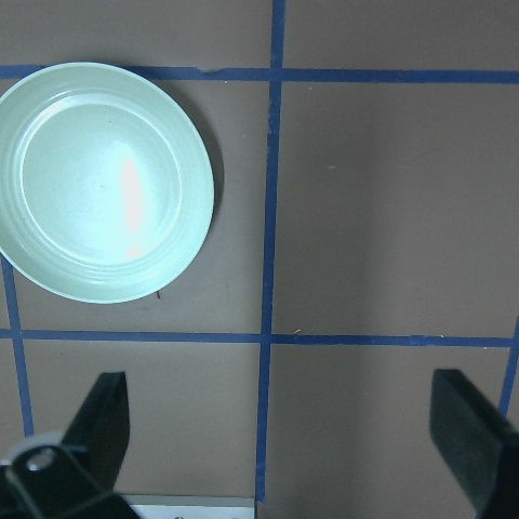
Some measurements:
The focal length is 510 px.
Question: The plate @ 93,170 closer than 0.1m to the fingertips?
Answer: no

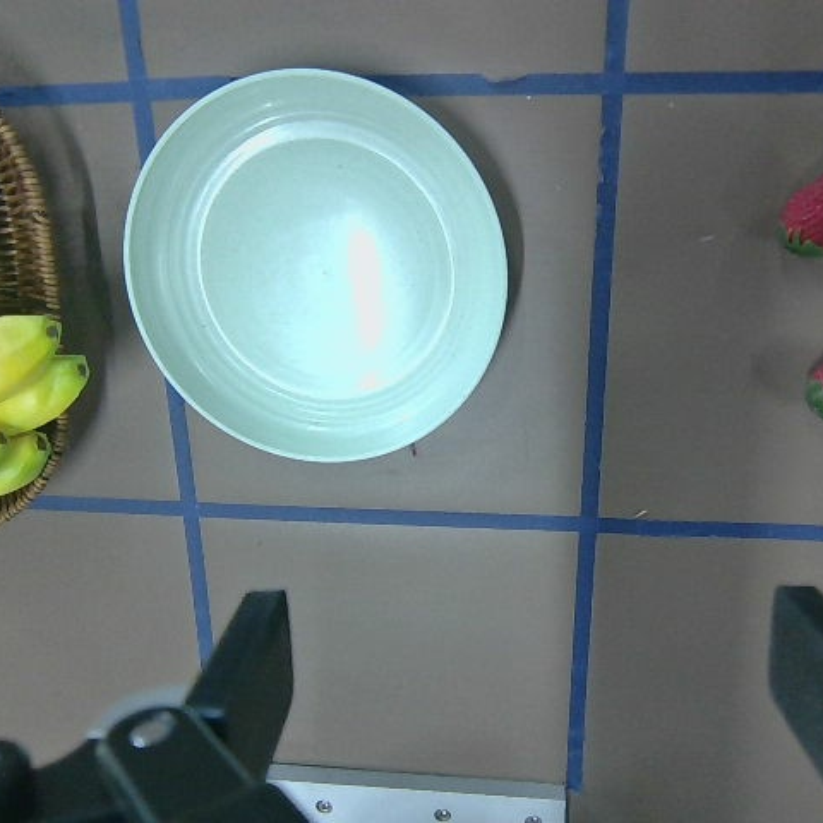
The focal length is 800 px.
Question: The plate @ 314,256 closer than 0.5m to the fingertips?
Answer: yes

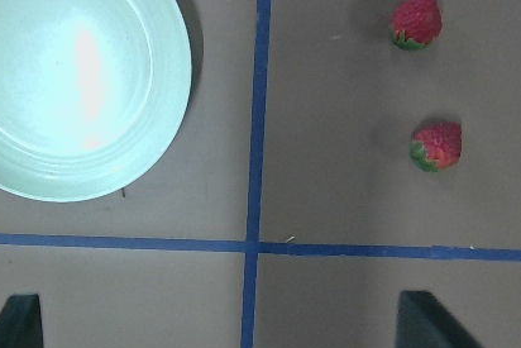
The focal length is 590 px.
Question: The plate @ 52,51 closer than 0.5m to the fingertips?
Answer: yes

